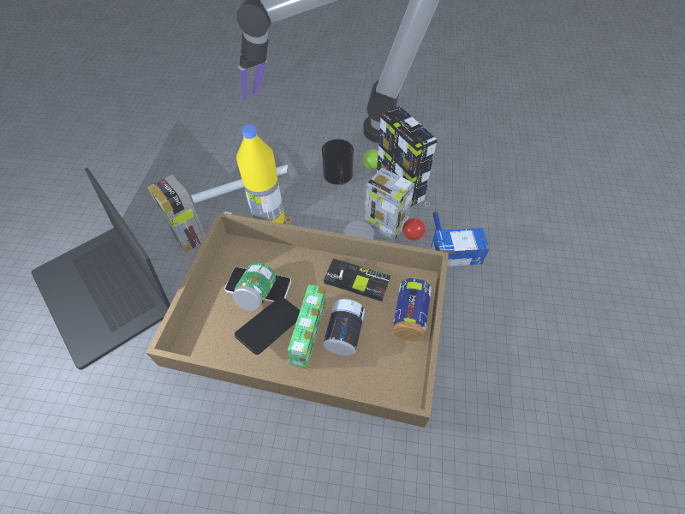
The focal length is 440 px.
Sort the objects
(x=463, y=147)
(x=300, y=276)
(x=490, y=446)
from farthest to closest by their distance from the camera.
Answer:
(x=463, y=147) → (x=300, y=276) → (x=490, y=446)

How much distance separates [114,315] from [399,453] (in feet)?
2.38

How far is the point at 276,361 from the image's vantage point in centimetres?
98.3

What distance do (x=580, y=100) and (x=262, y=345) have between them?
137.3 centimetres

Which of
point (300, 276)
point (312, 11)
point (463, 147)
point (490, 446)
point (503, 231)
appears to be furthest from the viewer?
point (312, 11)

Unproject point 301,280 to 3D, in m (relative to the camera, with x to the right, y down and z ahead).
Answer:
(-0.103, 0.060, 1.105)

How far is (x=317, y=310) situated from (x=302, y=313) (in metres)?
0.03

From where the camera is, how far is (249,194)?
1095mm

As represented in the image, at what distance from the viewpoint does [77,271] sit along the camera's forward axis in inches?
43.93

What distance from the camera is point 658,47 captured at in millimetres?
1710

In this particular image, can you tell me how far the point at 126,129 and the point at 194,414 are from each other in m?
1.01

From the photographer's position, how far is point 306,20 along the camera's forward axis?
1849 mm

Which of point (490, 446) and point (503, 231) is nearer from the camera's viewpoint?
point (490, 446)

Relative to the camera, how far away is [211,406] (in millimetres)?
929

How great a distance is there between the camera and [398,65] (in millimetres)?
1198

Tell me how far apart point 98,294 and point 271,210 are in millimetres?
473

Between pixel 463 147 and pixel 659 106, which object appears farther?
pixel 659 106

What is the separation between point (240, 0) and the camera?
6.423 feet

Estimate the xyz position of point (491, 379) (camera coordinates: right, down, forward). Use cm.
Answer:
(32.9, 26.8, 95.8)

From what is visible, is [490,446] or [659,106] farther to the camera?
[659,106]

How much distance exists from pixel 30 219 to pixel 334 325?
94.3 cm

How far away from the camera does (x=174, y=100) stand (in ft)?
5.05

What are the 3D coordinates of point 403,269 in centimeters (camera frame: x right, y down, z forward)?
(15.8, 3.2, 112.1)
